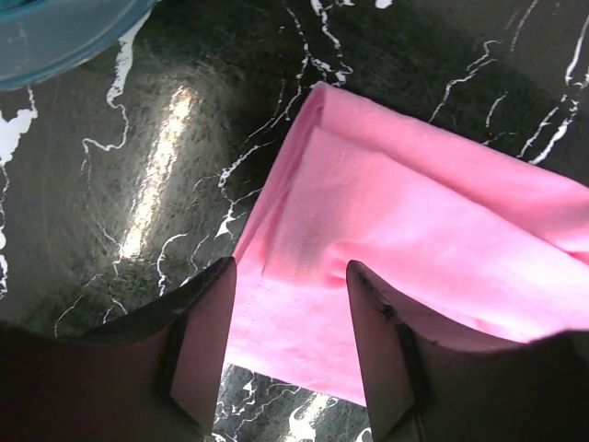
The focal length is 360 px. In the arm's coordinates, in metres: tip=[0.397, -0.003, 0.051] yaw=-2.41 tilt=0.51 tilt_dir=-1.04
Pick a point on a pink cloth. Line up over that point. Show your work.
Pink cloth: at (477, 232)
Where the gripper would land: (288, 255)
Error right in the image ≈ 0.088 m
Error up in the image ≈ 0.010 m
Image right, in the arm's axes = (cos(yaw), sin(yaw)) = (cos(-2.41), sin(-2.41)) = (-0.744, -0.668)
Image up, in the arm's axes = (-sin(yaw), cos(yaw)) = (0.668, -0.744)
Move = error right × image right + error up × image up = 0.088 × (-0.744, -0.668) + 0.010 × (0.668, -0.744) = (-0.059, -0.066) m
Goal = tip + move = (0.397, -0.003) + (-0.059, -0.066) = (0.338, -0.069) m
Distance to move = √((-0.059)² + (-0.066)²) = 0.089 m
Lined up before moving (within 0.02 m)? 0.089 ≥ 0.02, so no
